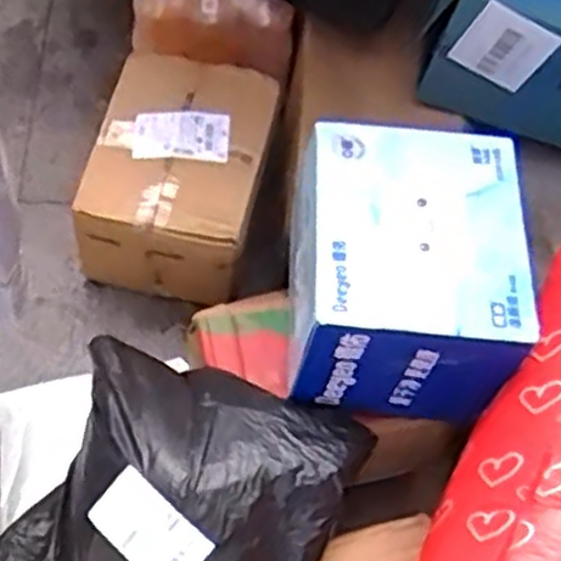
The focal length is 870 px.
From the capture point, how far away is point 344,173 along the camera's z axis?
3.237 ft

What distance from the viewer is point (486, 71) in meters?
1.150

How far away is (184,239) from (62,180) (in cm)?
33.9

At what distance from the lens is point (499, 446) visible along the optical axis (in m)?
0.871

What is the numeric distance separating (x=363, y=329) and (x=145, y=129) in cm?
47.2

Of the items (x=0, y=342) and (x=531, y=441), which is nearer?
(x=531, y=441)

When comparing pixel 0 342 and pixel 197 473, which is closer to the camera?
pixel 197 473

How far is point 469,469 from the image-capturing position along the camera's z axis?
0.875m

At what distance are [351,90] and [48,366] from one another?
56.4cm

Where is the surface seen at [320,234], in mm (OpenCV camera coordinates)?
(38, -44, 933)

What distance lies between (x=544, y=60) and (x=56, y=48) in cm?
79.1

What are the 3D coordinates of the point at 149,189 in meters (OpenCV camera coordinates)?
(-0.171, -0.114, 1.123)

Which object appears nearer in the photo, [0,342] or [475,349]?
[475,349]

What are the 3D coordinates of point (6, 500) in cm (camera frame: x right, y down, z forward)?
(-33.0, 26.5, 98.8)

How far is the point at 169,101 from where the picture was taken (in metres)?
1.211

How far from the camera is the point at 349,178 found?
982 millimetres

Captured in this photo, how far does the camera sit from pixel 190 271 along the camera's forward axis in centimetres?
115.7

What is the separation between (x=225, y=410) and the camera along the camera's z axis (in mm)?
947

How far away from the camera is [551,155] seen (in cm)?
118.9

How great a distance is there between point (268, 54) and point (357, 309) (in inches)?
21.21

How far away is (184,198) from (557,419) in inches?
20.69
